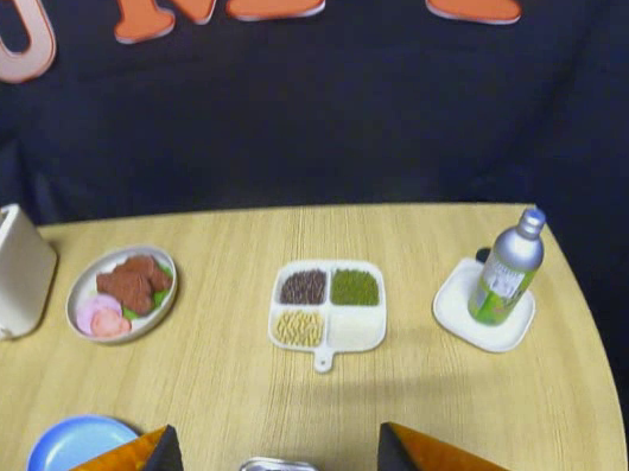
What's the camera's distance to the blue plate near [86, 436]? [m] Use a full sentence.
The estimated depth of the blue plate near [86, 436] from the camera is 0.418 m.
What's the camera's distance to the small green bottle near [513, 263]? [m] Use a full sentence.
The estimated depth of the small green bottle near [513, 263] from the camera is 0.341 m.
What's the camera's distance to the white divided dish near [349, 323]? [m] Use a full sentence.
The estimated depth of the white divided dish near [349, 323] from the camera is 0.474 m.
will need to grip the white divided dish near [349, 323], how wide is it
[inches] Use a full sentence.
In reality, the white divided dish near [349, 323] is 5.9 in wide.
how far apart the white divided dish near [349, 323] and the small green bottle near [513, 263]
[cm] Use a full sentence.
The real-world distance between the white divided dish near [349, 323] and the small green bottle near [513, 263] is approximately 21.4 cm.
